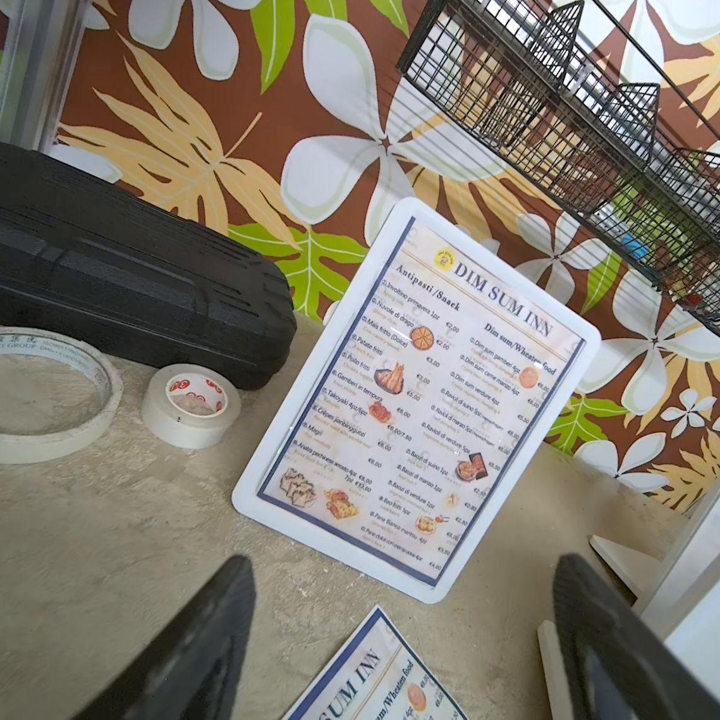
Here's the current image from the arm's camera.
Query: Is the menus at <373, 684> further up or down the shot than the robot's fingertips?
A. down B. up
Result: A
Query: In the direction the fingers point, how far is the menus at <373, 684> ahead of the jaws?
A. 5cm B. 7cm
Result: B
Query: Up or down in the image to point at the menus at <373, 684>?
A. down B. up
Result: A
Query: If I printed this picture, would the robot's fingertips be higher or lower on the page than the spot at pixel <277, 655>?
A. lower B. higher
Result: B
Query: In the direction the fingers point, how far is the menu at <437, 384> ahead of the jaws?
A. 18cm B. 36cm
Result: A
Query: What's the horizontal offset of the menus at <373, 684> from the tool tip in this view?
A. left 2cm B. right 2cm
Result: A
